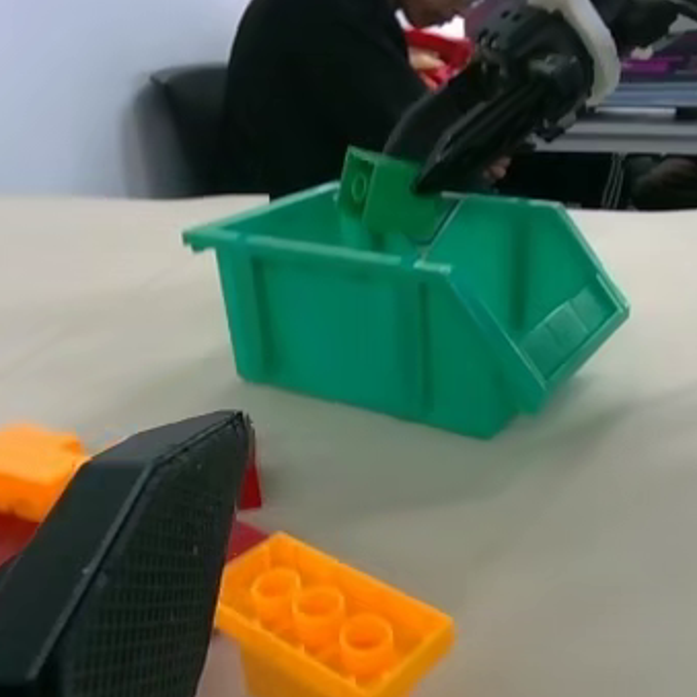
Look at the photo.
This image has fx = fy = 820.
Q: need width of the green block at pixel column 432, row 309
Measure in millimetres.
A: 109 mm
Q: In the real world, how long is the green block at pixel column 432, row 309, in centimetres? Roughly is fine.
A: 21 cm
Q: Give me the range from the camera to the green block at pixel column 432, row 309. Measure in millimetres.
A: 345 mm
